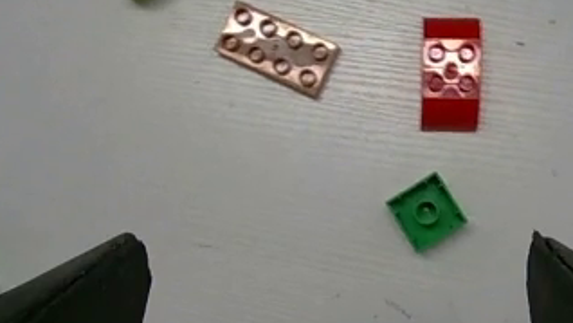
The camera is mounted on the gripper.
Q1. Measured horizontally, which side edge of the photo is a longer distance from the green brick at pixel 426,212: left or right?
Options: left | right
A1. left

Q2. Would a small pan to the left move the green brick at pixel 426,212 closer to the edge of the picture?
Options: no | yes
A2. yes

